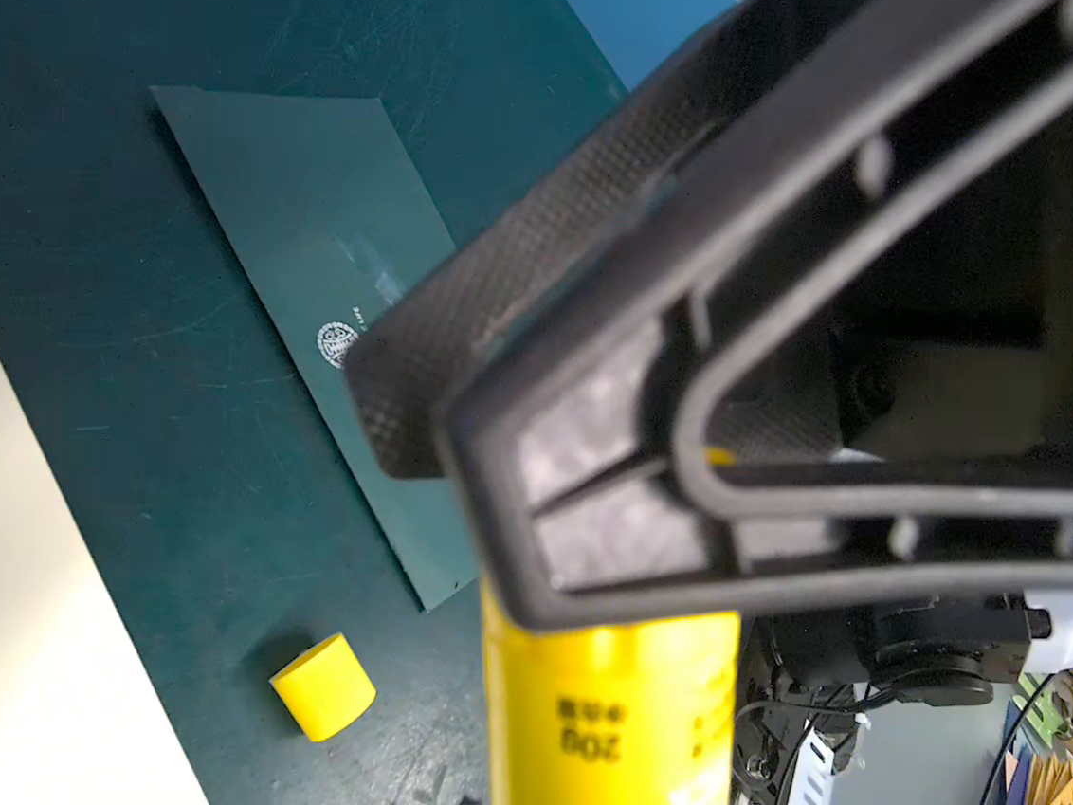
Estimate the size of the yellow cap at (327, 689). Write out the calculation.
Real size ≈ 2.8 cm
Edge pixels: (303, 653), (350, 723)
Apparent size = sqrt((350 - 303)^2 + (723 - 653)^2) = 84 px
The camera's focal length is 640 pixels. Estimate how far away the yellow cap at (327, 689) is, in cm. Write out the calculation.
Depth = focal length * real size / apparent size = 640 * 2.8 / 84 = 21.3 cm
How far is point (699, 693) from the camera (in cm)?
6.3
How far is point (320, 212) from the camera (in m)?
0.278
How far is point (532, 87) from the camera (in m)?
0.404
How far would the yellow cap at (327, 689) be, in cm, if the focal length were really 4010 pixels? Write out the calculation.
Depth = focal length * real size / apparent size = 4010 * 2.8 / 84 = 133.7 cm
